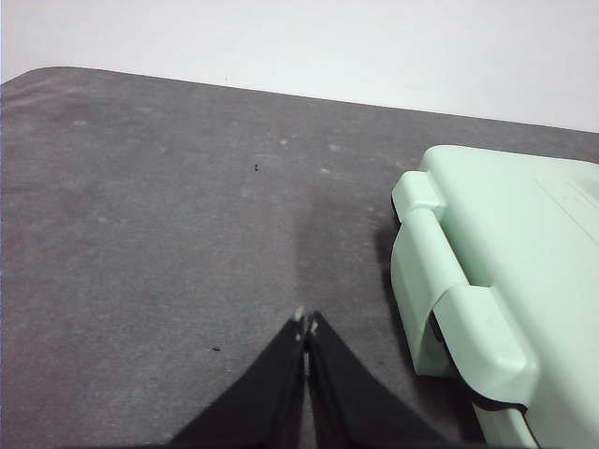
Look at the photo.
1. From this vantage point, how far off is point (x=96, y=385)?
About 22.1 centimeters.
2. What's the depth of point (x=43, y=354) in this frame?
About 23.2 centimeters.
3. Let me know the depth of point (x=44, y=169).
About 38.9 centimeters.
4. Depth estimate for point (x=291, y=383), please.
About 9.2 centimeters.
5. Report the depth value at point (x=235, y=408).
About 7.6 centimeters.
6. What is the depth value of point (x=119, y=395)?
About 21.9 centimeters.
